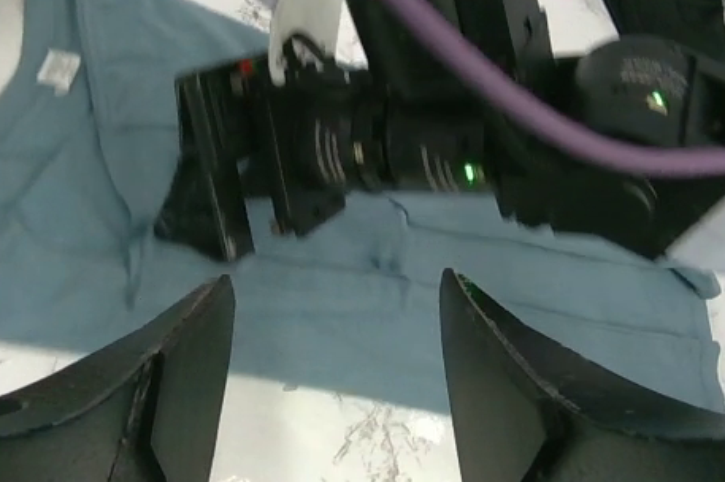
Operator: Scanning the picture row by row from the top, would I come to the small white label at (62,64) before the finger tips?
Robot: Yes.
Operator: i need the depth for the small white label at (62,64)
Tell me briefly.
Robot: It's roughly 418 millimeters from the lens.
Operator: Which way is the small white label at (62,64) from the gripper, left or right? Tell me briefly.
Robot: left
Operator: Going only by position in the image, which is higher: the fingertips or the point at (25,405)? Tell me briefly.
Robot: In the image, the fingertips appear higher than the point at (25,405).
